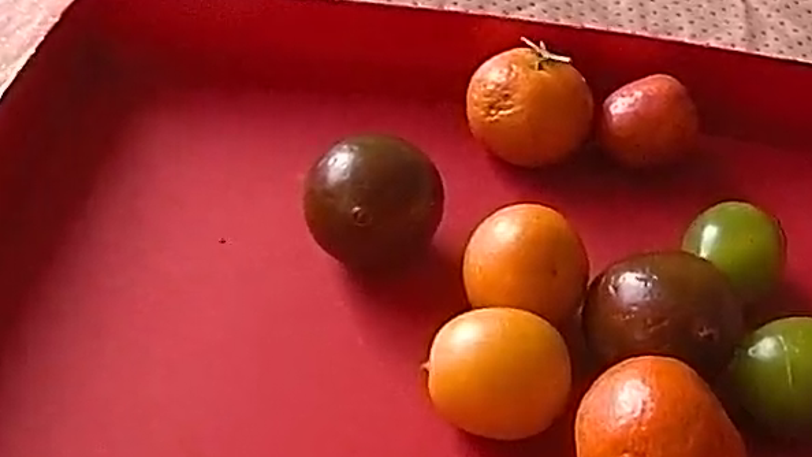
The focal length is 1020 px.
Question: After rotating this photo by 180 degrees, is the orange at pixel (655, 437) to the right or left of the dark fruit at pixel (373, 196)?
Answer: left

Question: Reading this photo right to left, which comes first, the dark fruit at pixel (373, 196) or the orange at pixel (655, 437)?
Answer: the orange

